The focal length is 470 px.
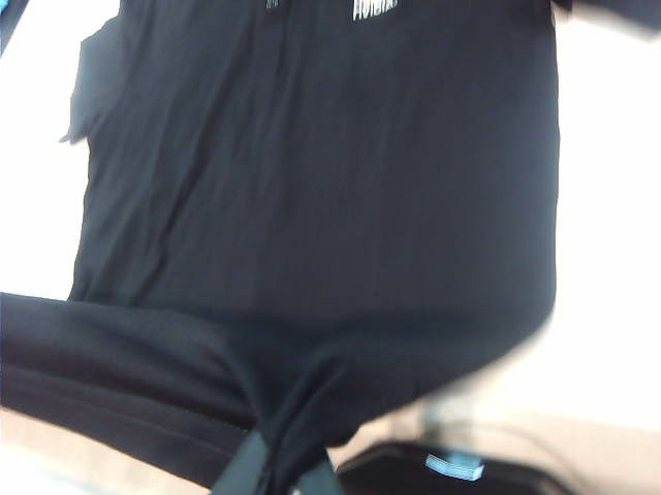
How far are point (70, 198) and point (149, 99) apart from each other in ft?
0.512

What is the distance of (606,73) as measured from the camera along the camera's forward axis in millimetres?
293

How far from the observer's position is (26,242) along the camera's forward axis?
58.4cm

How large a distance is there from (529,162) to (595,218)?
51mm

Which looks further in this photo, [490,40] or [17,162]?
[17,162]

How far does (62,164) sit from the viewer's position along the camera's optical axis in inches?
22.95

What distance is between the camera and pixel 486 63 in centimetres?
33.1

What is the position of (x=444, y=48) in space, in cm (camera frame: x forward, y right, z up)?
(34.7, 7.9, 14.5)

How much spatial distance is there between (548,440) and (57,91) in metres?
0.706

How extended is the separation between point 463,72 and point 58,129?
1.748 ft

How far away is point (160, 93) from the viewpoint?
498 mm

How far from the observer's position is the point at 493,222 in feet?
0.960

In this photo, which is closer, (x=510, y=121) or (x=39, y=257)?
(x=510, y=121)

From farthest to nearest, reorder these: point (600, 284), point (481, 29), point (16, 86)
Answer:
point (16, 86) > point (481, 29) > point (600, 284)

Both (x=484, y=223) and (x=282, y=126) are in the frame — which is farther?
(x=282, y=126)

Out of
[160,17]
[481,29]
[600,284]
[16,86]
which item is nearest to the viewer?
[600,284]

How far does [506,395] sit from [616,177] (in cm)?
14.2

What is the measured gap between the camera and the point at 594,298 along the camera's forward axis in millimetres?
264

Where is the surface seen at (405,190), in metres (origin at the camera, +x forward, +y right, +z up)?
(0.324, 0.048, 0.039)

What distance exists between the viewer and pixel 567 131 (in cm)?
28.6

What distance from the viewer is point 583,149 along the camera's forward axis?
277mm

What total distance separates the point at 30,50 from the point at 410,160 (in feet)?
2.304

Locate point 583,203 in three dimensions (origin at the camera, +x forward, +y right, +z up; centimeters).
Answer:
(27.0, 14.1, 2.4)
